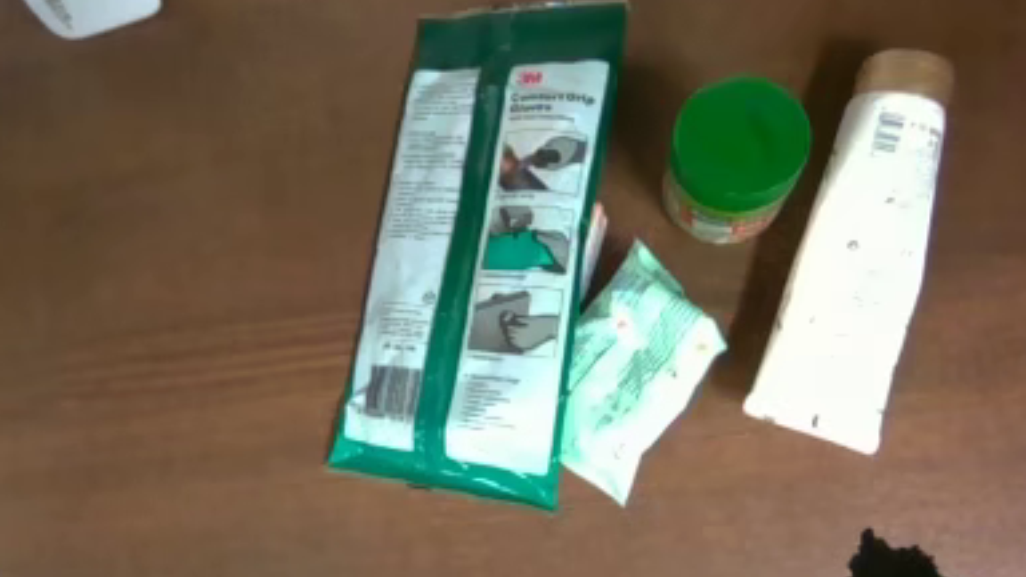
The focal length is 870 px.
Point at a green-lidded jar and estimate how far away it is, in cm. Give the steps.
Pixel: (744, 134)
Endpoints: (716, 240), (757, 77)
Apparent size = sqrt((757 - 716)^2 + (240 - 77)^2) = 168 px
Real size: about 9.0 cm
Depth = focal length * real size / apparent size = 870 * 9.0 / 168 = 46.6 cm
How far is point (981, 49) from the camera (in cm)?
50.5
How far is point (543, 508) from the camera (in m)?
0.461
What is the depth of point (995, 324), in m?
0.464
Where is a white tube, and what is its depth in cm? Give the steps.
Pixel: (821, 386)
Endpoints: (809, 432), (932, 53)
Apparent size = sqrt((932 - 809)^2 + (432 - 53)^2) = 398 px
Real size: about 21.4 cm
Depth = focal length * real size / apparent size = 870 * 21.4 / 398 = 46.8 cm
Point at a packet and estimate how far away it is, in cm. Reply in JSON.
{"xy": [452, 391], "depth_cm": 49.2}
